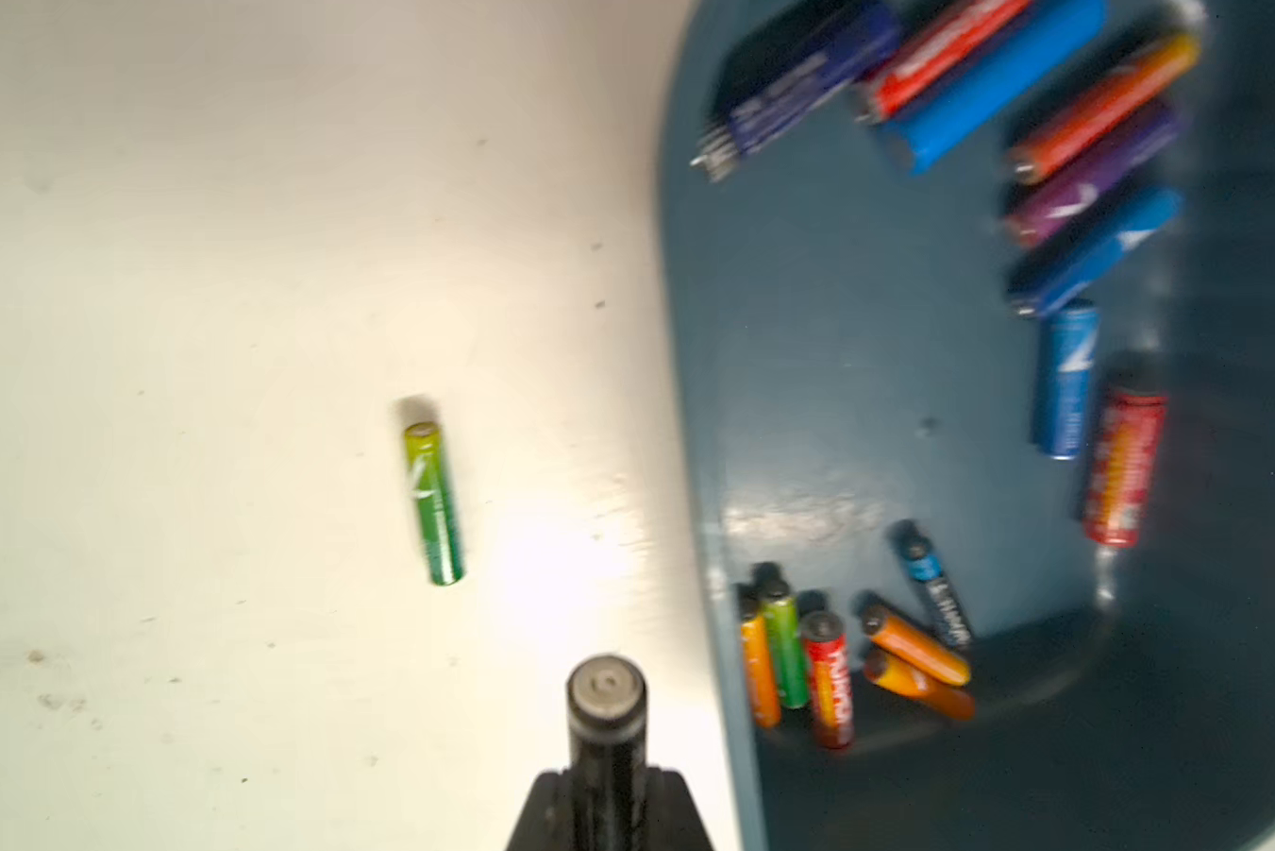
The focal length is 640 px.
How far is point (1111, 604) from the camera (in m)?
0.216
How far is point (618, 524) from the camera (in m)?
0.186
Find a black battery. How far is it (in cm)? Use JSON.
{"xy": [605, 718], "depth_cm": 7.4}
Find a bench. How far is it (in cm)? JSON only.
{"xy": [66, 276], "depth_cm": 14.3}
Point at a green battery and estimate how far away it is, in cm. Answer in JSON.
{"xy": [433, 504], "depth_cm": 16.6}
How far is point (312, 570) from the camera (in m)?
0.179
